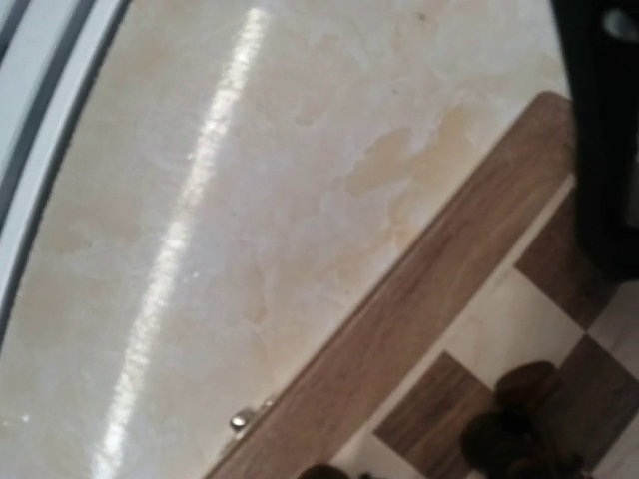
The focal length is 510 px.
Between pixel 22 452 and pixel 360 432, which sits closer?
pixel 360 432

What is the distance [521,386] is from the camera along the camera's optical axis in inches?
4.79

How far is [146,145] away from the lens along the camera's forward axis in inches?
6.78

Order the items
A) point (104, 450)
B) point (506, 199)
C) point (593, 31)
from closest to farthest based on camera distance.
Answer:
point (593, 31), point (506, 199), point (104, 450)

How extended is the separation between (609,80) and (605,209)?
0.031m

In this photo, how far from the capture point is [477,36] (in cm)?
17.2

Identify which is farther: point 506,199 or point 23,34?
point 23,34

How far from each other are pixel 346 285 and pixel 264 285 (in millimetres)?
27

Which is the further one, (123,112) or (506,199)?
(123,112)

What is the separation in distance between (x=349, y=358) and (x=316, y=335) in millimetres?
27

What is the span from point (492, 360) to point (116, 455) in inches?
5.02

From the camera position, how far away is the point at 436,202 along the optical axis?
16.7 cm

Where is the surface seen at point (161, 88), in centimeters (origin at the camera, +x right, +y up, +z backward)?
(-5.5, 5.4, -17.4)

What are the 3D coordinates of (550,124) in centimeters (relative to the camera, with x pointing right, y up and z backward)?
(7.1, 3.5, -14.3)

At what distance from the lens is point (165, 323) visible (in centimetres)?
16.6

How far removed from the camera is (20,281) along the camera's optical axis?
0.169m

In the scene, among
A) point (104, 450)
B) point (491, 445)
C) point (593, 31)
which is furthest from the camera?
point (104, 450)

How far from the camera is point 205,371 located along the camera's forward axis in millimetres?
164

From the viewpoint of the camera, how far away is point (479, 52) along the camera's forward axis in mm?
172

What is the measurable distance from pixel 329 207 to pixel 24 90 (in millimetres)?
126

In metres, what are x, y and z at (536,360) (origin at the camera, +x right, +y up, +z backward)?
(0.063, -0.034, -0.136)

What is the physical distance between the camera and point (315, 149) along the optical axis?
0.558 feet

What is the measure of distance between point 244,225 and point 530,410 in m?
0.104
